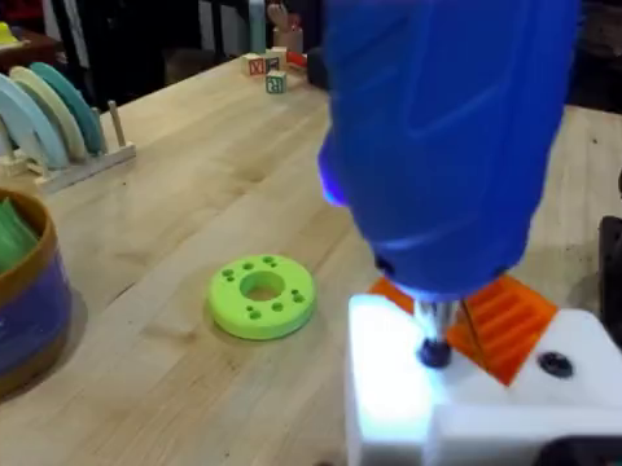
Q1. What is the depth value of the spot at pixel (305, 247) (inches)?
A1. ~18.6 in

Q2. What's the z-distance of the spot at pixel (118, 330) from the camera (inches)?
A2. ~14.9 in

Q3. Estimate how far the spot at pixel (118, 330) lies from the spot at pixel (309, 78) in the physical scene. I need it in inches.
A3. ~24.8 in

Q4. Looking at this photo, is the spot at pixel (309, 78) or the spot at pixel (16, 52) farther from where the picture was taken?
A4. the spot at pixel (16, 52)

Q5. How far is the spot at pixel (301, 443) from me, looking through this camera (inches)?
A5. ~11.9 in

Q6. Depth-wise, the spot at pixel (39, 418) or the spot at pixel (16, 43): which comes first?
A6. the spot at pixel (39, 418)

